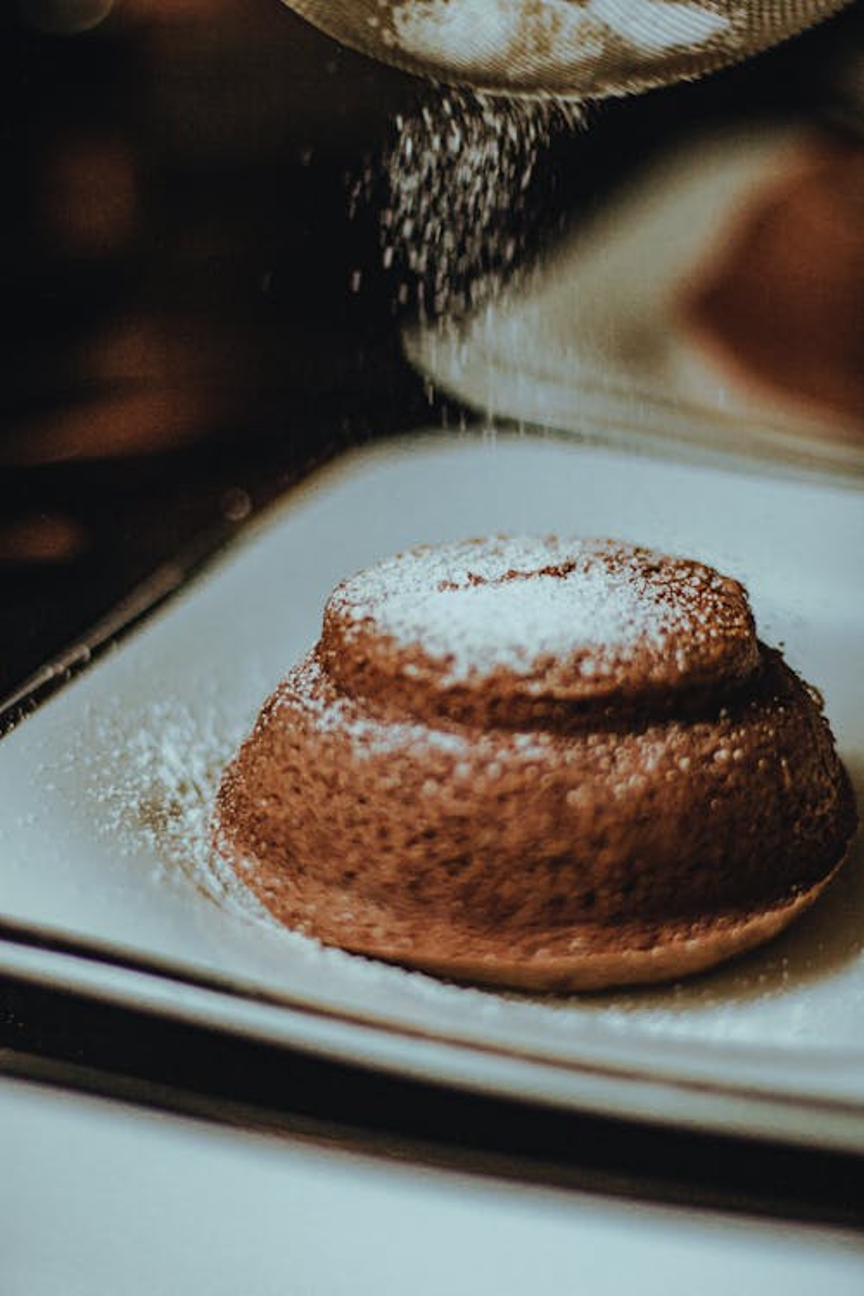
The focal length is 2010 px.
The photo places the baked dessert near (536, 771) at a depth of 24.4 centimetres.
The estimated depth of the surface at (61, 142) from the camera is 34.6 centimetres.
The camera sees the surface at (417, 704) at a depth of 25.0 centimetres.
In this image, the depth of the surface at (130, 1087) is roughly 22.7 centimetres.
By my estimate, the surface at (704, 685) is 25.1 centimetres from the camera.
